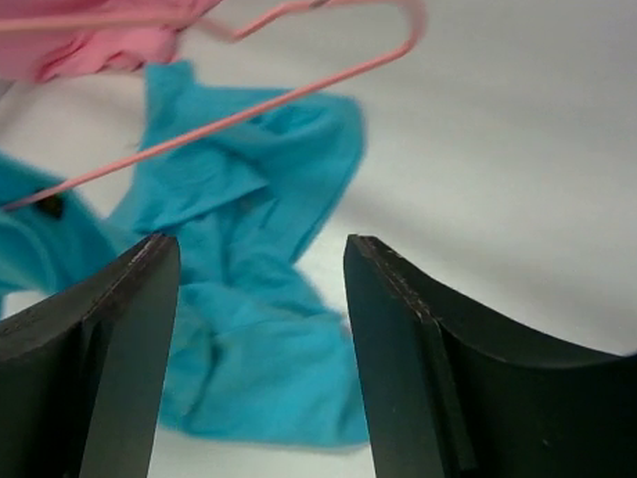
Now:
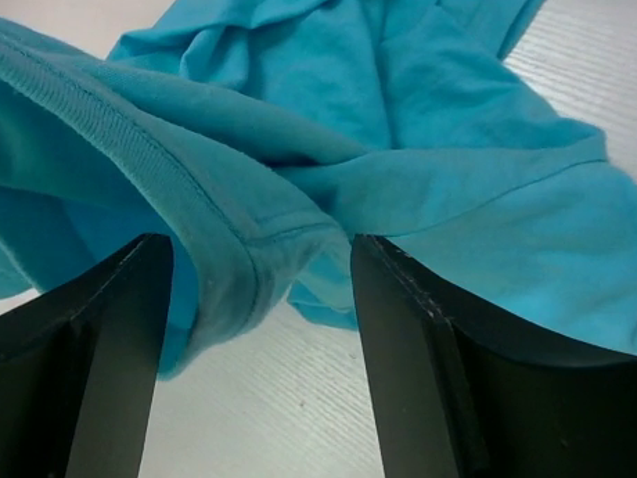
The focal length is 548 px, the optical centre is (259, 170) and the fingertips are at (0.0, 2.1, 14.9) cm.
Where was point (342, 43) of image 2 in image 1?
[203, 243]
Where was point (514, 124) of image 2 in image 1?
[294, 302]
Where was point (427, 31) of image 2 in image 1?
[252, 241]
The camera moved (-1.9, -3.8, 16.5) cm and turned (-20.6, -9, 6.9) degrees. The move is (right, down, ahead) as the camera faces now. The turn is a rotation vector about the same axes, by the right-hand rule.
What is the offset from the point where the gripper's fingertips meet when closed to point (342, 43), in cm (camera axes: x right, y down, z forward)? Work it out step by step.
Match in image 1: (203, 243)
Lens distortion: small
Without the rotation = (203, 243) rotated by (20.6, 9, -6.9) degrees = (287, 45)
Shift in x = 287 - 342 = -55 px
Pixels from centre = 287 - 259 = 28 px
Depth = (focal length · move right - pixels from centre · move ahead) / shift = (548 · (-1.9) - 28 · 16.5) / (-55) = (-1041.2 - 462) / (-55) = -1503.2 / (-55) = 27.3 cm
Right of the camera = (x - centre x) · depth / focal length = (342 - 259) · 27.3 / 548 = 4.1 cm
Down from the camera = (y - centre y) · depth / focal length = (43 - 170) · 27.3 / 548 = -6.3 cm
From the fingertips = (right, down, depth) - fingertips = (4.1, -6.3, 27.3) - (0.0, 2.1, 14.9) = (4.1, -8.4, 12.4) cm
Is that point where the fingertips would close? no
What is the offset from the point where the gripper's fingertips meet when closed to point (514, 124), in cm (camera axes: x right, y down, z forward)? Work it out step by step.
Match in image 1: (294, 302)
Lens distortion: small
Without the rotation = (294, 302) rotated by (20.6, 9, -6.9) degrees = (385, 92)
Shift in x = 385 - 514 = -129 px
Pixels from centre = 385 - 259 = 126 px
Depth = (focal length · move right - pixels from centre · move ahead) / shift = (548 · (-1.9) - 126 · 16.5) / (-129) = (-1041.2 - 2079) / (-129) = -3120.2 / (-129) = 24.2 cm
Right of the camera ≈ 11.4 cm
Down from the camera ≈ -2.1 cm
From the fingertips = (right, down, depth) - fingertips = (11.4, -2.1, 24.2) - (0.0, 2.1, 14.9) = (11.4, -4.2, 9.3) cm
Is that point where the fingertips would close? no
